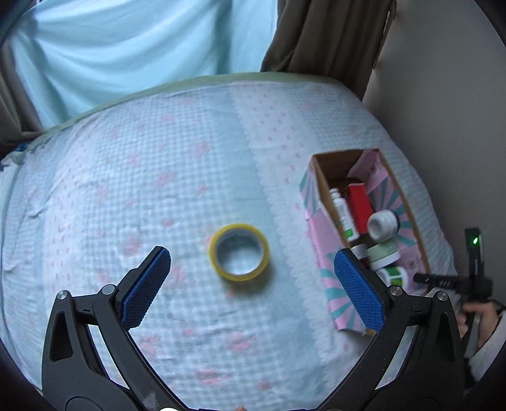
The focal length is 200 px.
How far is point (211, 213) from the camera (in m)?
0.36
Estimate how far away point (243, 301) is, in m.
0.29
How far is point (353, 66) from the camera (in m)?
0.66
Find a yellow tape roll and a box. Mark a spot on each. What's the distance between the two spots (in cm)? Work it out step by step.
Yellow tape roll: pixel (227, 242), depth ≈ 33.7 cm
Box: pixel (336, 168), depth ≈ 36.6 cm
Offset across the image ≈ 25.2 cm
Depth offset = 36.6 − 33.7 = 2.9 cm
Distance = √(offset across the image² + depth offset²) = √(25.2² + 2.9²) = 25.4 cm
